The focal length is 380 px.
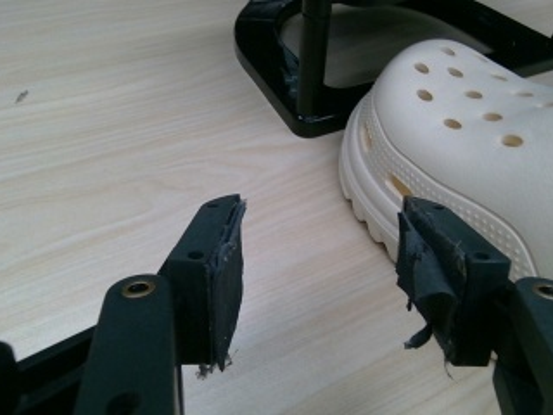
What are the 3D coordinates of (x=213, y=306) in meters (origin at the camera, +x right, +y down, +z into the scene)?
(-0.012, 0.020, 0.075)

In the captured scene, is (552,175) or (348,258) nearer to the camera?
(552,175)

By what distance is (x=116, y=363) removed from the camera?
53mm

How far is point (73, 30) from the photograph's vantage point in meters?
0.357

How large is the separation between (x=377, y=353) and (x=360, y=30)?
314 millimetres

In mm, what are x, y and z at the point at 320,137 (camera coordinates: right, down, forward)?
(30, -48, 256)

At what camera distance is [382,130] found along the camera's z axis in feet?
0.615

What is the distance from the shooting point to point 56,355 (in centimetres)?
6.5

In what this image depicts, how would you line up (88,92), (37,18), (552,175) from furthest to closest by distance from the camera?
(37,18)
(88,92)
(552,175)

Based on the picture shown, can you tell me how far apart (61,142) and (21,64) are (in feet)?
0.392

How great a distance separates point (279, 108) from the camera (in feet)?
0.881

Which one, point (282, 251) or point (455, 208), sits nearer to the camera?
point (455, 208)

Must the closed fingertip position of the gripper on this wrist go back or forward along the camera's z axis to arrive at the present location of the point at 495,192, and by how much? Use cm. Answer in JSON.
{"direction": "forward", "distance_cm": 2.9}

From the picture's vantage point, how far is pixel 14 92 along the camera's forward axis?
288mm

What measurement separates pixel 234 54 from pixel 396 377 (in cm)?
28.3

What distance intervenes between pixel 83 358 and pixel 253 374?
101mm

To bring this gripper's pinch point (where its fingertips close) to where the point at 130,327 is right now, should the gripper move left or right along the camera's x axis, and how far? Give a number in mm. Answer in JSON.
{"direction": "left", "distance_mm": 37}

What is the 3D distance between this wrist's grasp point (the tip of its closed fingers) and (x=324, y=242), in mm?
88

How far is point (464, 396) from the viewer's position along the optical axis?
0.150 m

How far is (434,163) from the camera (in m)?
0.164

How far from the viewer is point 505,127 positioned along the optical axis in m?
0.152

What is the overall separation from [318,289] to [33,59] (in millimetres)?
310

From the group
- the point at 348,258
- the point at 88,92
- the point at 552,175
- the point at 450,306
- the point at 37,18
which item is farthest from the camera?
the point at 37,18

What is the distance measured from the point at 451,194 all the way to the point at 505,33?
0.274 metres

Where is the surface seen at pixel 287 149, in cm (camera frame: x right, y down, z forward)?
(0.8, -3.8, 24.8)

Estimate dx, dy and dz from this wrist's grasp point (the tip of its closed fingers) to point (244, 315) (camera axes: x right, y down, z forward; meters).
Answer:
(-0.028, 0.042, 0.060)

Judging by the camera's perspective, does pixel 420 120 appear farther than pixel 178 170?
No
